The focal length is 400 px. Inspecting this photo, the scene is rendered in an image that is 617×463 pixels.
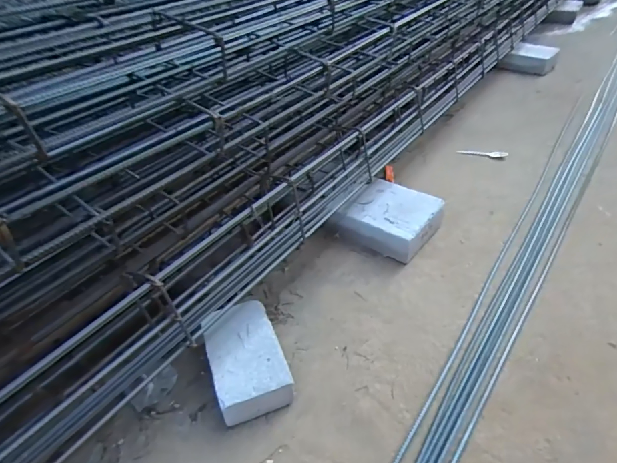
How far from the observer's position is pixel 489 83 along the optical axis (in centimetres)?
172.7

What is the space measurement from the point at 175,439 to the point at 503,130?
54.68 inches

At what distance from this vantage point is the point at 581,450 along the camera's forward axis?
0.62 m

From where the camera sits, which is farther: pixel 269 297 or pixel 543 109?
pixel 543 109

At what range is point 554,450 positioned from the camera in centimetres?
61.9

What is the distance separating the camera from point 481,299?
84.9cm

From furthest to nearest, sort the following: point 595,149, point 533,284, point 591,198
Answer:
point 595,149 → point 591,198 → point 533,284

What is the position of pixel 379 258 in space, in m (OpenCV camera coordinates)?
(0.174, 0.067, 0.975)

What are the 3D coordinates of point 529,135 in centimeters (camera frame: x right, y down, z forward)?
(76.7, -33.3, 137.6)

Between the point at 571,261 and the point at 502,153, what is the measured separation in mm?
497

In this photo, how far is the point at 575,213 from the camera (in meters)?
1.05

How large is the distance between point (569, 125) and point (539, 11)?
980 millimetres

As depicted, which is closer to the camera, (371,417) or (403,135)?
(371,417)

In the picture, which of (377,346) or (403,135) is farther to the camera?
(403,135)

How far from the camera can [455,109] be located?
1588 mm

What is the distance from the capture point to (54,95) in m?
0.48

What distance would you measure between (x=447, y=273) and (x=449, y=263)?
0.03 meters

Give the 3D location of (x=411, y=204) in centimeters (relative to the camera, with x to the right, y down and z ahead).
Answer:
(26.1, -6.8, 100.7)

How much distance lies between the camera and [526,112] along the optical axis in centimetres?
150.8

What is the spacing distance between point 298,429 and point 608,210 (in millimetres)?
990

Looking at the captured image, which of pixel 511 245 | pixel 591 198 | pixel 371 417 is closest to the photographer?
pixel 371 417

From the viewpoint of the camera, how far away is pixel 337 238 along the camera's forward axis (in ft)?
3.38

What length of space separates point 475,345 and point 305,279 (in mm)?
386
